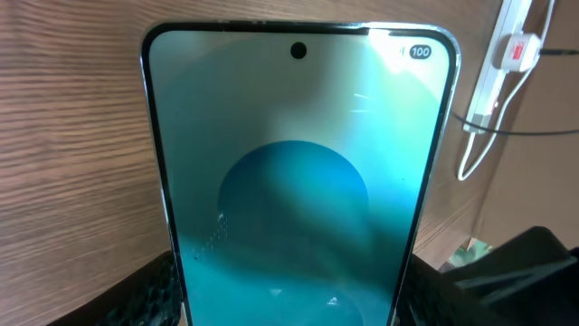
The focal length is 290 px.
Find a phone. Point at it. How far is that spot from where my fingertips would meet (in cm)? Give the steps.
Where the fingertips would meet: at (287, 267), depth ~ 9.5 cm
Phone: at (298, 107), depth ~ 6.7 cm
Forward = object depth - fingertip depth = 6.7 - 9.5 = -2.8 cm
Right of the fingertips ~ 0.3 cm
Down from the fingertips ~ -4.7 cm
Straight-line distance = sqrt(forward**2 + right**2 + down**2) = sqrt((-2.8)**2 + 0.3**2 + (-4.7)**2) = 5.5 cm
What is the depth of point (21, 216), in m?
0.118
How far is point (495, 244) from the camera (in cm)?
81.6
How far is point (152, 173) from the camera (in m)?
0.149
